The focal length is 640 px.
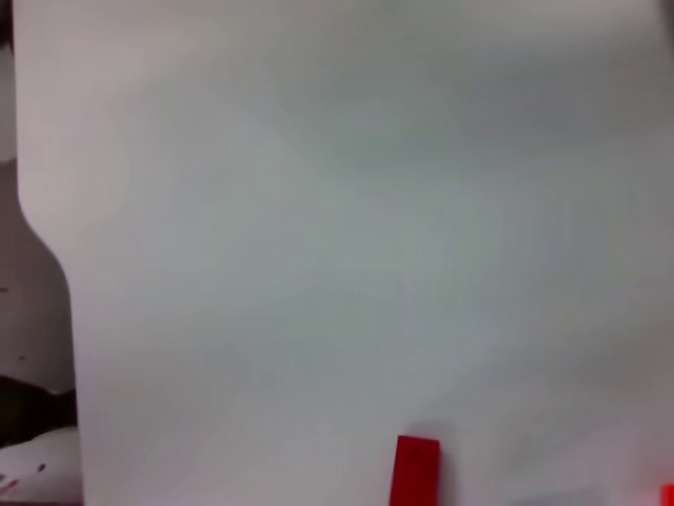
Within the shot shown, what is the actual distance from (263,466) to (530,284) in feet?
0.409

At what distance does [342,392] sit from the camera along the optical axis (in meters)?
0.250

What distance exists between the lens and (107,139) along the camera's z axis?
32.1 cm

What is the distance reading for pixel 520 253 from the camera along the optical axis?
0.254m

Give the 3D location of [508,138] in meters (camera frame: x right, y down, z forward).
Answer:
(0.070, -0.050, 0.273)

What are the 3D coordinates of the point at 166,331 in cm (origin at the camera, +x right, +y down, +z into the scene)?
(-7.6, 3.3, 27.5)

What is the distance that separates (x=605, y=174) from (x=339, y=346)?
0.127 metres

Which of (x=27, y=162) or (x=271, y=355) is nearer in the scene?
(x=271, y=355)

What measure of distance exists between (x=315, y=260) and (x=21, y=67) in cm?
21.1

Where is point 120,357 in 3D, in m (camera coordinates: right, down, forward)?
(-0.096, 0.044, 0.276)

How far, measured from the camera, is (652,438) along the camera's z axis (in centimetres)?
22.2

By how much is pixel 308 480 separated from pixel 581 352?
112 mm

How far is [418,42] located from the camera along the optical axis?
30.0 centimetres

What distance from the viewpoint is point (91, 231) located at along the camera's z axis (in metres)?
0.303

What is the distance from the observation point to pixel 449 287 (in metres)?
0.256

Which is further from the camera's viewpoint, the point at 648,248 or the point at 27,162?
the point at 27,162

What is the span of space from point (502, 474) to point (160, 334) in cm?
15.0

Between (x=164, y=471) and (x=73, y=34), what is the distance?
240 millimetres

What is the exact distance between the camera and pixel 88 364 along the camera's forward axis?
278mm

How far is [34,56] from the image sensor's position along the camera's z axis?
1.157ft
